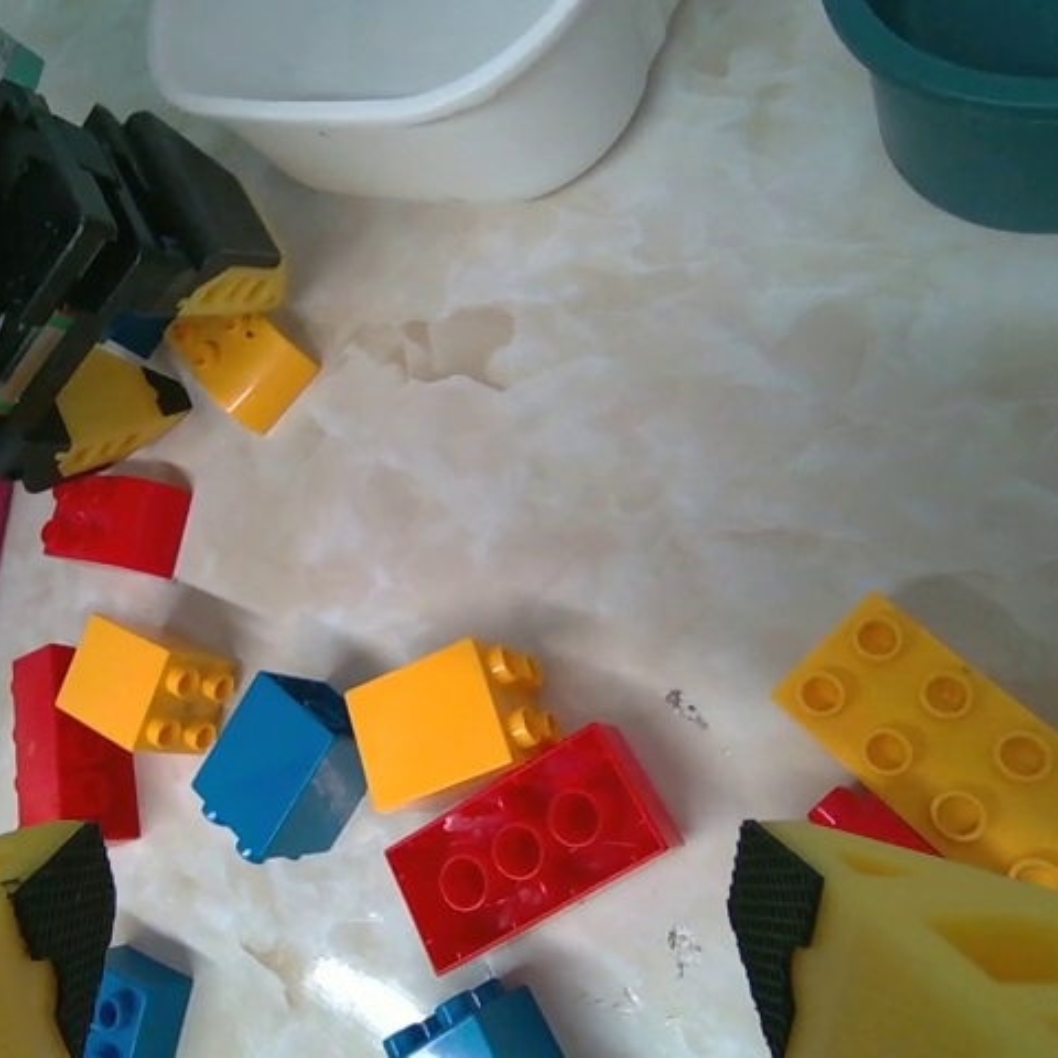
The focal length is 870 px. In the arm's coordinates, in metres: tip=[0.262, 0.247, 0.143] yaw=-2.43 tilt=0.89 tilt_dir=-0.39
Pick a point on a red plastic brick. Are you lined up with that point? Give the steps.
Red plastic brick: at (578, 816)
Going straight down, the gripper lands at: (683, 841)
Error right in the image ≈ -0.022 m
Error up in the image ≈ 0.005 m
Image right, in the arm's axes = (cos(yaw), sin(yaw)) = (cos(-2.43), sin(-2.43)) = (-0.757, -0.653)
Image up, in the arm's axes = (-sin(yaw), cos(yaw)) = (0.653, -0.757)
Move = error right * image right + error up * image up = -0.022 * (-0.757, -0.653) + 0.005 * (0.653, -0.757) = (0.020, 0.011) m
Target = tip + move = (0.262, 0.247) + (0.020, 0.011) = (0.282, 0.258) m
Distance to move = sqrt(0.020^2 + 0.011^2) = 0.023 m
Lined up (within 0.02 m)? 0.023 >= 0.02, so no
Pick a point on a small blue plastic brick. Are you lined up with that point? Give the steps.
Small blue plastic brick: at (278, 781)
Going straight down, the gripper lands at: (683, 841)
Error right in the image ≈ -0.098 m
Error up in the image ≈ 0.015 m
Image right, in the arm's axes = (cos(yaw), sin(yaw)) = (cos(-2.43), sin(-2.43)) = (-0.757, -0.653)
Image up, in the arm's axes = (-sin(yaw), cos(yaw)) = (0.653, -0.757)
Move = error right * image right + error up * image up = -0.098 * (-0.757, -0.653) + 0.015 * (0.653, -0.757) = (0.084, 0.053) m
Target = tip + move = (0.262, 0.247) + (0.084, 0.053) = (0.346, 0.300) m
Distance to move = sqrt(0.084^2 + 0.053^2) = 0.099 m
Lined up (within 0.02 m)? 0.099 >= 0.02, so no
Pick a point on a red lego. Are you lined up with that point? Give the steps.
Red lego: at (117, 519)
Going straight down, the gripper lands at: (683, 841)
Error right in the image ≈ -0.180 m
Error up in the image ≈ 0.105 m
Image right, in the arm's axes = (cos(yaw), sin(yaw)) = (cos(-2.43), sin(-2.43)) = (-0.757, -0.653)
Image up, in the arm's axes = (-sin(yaw), cos(yaw)) = (0.653, -0.757)
Move = error right * image right + error up * image up = -0.180 * (-0.757, -0.653) + 0.105 * (0.653, -0.757) = (0.205, 0.038) m
Target = tip + move = (0.262, 0.247) + (0.205, 0.038) = (0.467, 0.285) m
Distance to move = sqrt(0.205^2 + 0.038^2) = 0.208 m
Lined up (within 0.02 m)? 0.208 >= 0.02, so no
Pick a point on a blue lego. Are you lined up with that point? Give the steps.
Blue lego: at (142, 1001)
Going straight down, the gripper lands at: (683, 841)
Error right in the image ≈ -0.154 m
Error up in the image ≈ -0.044 m
Image right, in the arm's axes = (cos(yaw), sin(yaw)) = (cos(-2.43), sin(-2.43)) = (-0.757, -0.653)
Image up, in the arm's axes = (-sin(yaw), cos(yaw)) = (0.653, -0.757)
Move = error right * image right + error up * image up = -0.154 * (-0.757, -0.653) + (-0.044) * (0.653, -0.757) = (0.088, 0.134) m
Target = tip + move = (0.262, 0.247) + (0.088, 0.134) = (0.350, 0.381) m
Distance to move = sqrt(0.088^2 + 0.134^2) = 0.160 m
Lined up (within 0.02 m)? 0.160 >= 0.02, so no
